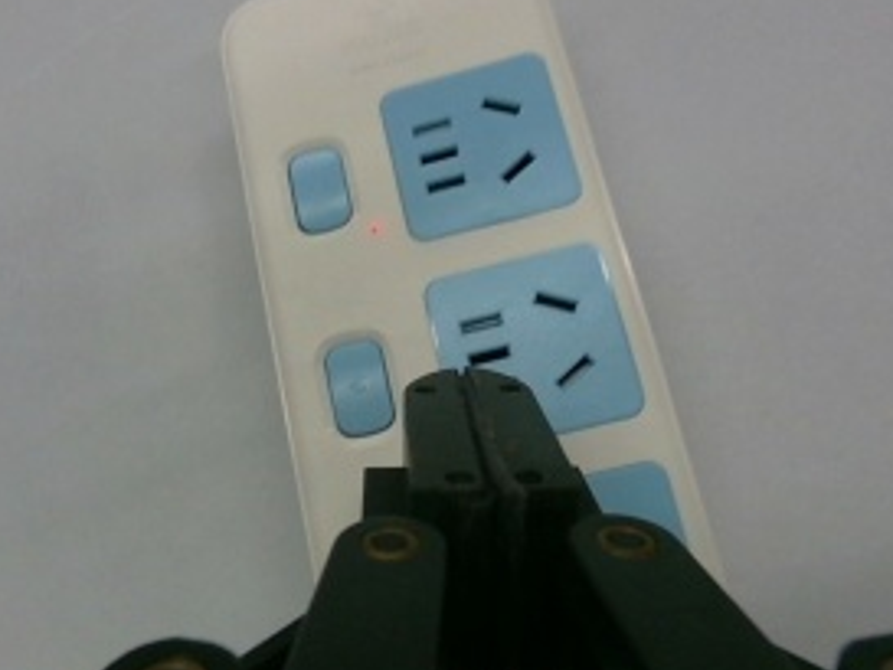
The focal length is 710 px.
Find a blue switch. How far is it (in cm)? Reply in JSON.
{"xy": [322, 197], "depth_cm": 14.3}
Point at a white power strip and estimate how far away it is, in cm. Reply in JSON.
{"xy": [443, 253], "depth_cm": 13.7}
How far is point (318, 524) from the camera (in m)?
0.131
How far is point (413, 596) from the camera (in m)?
0.063
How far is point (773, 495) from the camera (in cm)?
14.8
